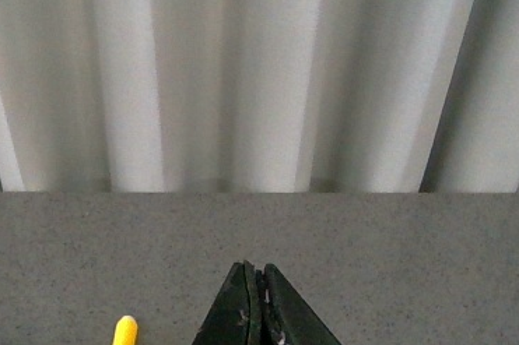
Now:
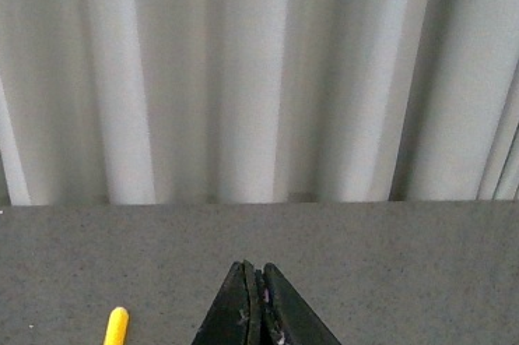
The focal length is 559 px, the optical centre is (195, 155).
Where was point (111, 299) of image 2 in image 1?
[116, 304]
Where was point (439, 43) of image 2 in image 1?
[490, 19]
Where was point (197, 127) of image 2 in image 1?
[211, 107]
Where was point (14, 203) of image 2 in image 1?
[6, 188]
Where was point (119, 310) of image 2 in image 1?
[127, 320]
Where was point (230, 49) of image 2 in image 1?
[252, 20]
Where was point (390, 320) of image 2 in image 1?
[434, 334]
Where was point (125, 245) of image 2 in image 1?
[131, 239]
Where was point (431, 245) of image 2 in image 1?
[472, 244]
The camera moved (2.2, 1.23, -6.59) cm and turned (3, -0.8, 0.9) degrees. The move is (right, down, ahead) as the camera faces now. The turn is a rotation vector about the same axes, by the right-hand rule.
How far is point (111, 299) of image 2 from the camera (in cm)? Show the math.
Match in image 1: (116, 304)
Lens distortion: small
Corrected for the turn = (116, 304) rotated by (-3, 0.8, -0.9) degrees = (125, 337)
Shift in y = 337 − 299 = 38 px
Pixels from centre = 337 − 155 = 182 px
Depth = (focal length × move down − pixels from centre × move ahead) ÷ shift = (559 × 1.23 − 182 × (-6.59)) ÷ 38 = (687.57 − (-1199.38)) ÷ 38 = 1886.95 ÷ 38 = 49.7 cm
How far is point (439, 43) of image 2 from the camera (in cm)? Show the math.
Match in image 1: (490, 19)
Lens distortion: small
Corrected for the turn = (490, 19) rotated by (-3, 0.8, -0.9) degrees = (495, 44)
Shift in x = 495 − 439 = 56 px
Pixels from centre = 495 − 195 = 300 px
Depth = (focal length × move right − pixels from centre × move ahead) ÷ shift = (559 × 2.2 − 300 × (-6.59)) ÷ 56 = (1229.8 − (-1977)) ÷ 56 = 3206.8 ÷ 56 = 57.3 cm
